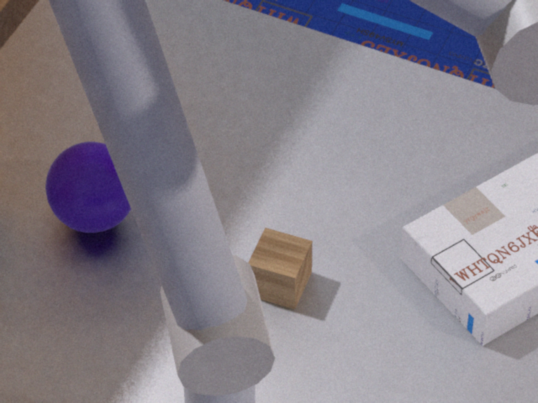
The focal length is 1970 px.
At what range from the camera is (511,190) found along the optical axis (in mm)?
1429

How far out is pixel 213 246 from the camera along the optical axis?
1104mm

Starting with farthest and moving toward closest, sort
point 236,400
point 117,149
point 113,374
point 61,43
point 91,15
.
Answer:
1. point 61,43
2. point 113,374
3. point 236,400
4. point 117,149
5. point 91,15

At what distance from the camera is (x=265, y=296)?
55.43 inches

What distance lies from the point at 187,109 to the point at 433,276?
256 mm

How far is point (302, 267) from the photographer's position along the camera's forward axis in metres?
1.391

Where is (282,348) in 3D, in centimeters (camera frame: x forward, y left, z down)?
(138.4, -1.0, 10.3)

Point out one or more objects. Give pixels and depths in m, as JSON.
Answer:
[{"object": "ball", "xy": [86, 189], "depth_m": 1.404}]

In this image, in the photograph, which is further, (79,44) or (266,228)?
(266,228)

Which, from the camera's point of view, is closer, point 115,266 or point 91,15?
point 91,15

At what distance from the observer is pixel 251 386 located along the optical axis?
4.008 ft

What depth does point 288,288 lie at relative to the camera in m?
1.390

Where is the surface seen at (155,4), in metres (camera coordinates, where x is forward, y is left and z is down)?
(1.609, 0.092, -0.161)

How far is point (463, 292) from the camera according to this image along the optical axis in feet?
4.496

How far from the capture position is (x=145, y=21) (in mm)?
969

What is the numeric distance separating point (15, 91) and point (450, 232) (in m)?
0.374

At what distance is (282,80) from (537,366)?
12.94 inches

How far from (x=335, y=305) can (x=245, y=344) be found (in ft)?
0.860
